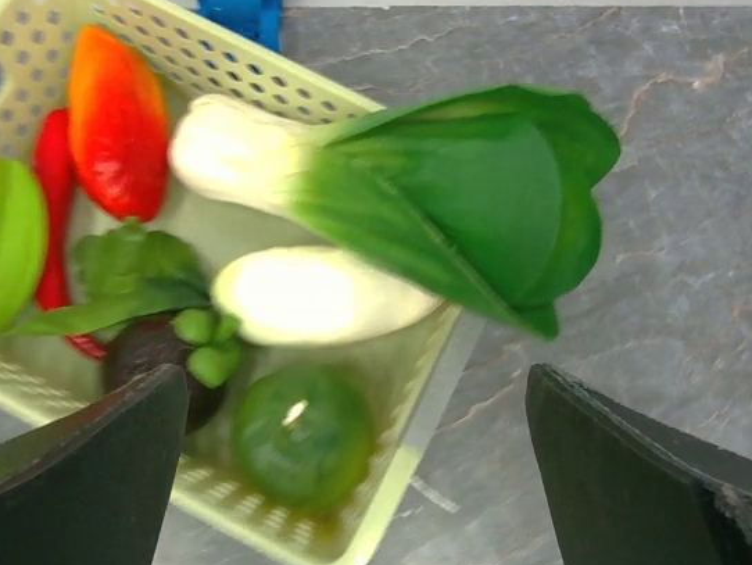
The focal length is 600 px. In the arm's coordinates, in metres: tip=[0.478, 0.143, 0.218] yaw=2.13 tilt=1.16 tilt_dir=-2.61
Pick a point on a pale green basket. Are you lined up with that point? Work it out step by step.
Pale green basket: pixel (28, 13)
Where the gripper would land if lowered straight down: (343, 424)
Gap right in the picture: about -0.168 m
Gap up in the picture: about 0.212 m
Picture right, in the arm's axes = (cos(yaw), sin(yaw)) = (cos(2.13), sin(2.13)) = (-0.531, 0.848)
Picture up, in the arm's axes = (-sin(yaw), cos(yaw)) = (-0.848, -0.531)
Move = gap right * picture right + gap up * picture up = -0.168 * (-0.531, 0.848) + 0.212 * (-0.848, -0.531) = (-0.091, -0.255) m
Target = tip + move = (0.478, 0.143) + (-0.091, -0.255) = (0.387, -0.112) m
Distance to move = sqrt((-0.091)^2 + (-0.255)^2) = 0.271 m
Lined up (within 0.02 m)? 0.271 >= 0.02, so no
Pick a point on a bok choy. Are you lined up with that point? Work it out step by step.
Bok choy: pixel (444, 186)
Where the gripper would land if lowered straight down: (343, 424)
Gap right in the picture: about 0.037 m
Gap up in the picture: about 0.081 m
Picture right, in the arm's axes = (cos(yaw), sin(yaw)) = (cos(2.13), sin(2.13)) = (-0.531, 0.848)
Picture up, in the arm's axes = (-sin(yaw), cos(yaw)) = (-0.848, -0.531)
Move = gap right * picture right + gap up * picture up = 0.037 * (-0.531, 0.848) + 0.081 * (-0.848, -0.531) = (-0.088, -0.012) m
Target = tip + move = (0.478, 0.143) + (-0.088, -0.012) = (0.390, 0.131) m
Distance to move = sqrt((-0.088)^2 + (-0.012)^2) = 0.089 m
Lined up (within 0.02 m)? 0.089 >= 0.02, so no
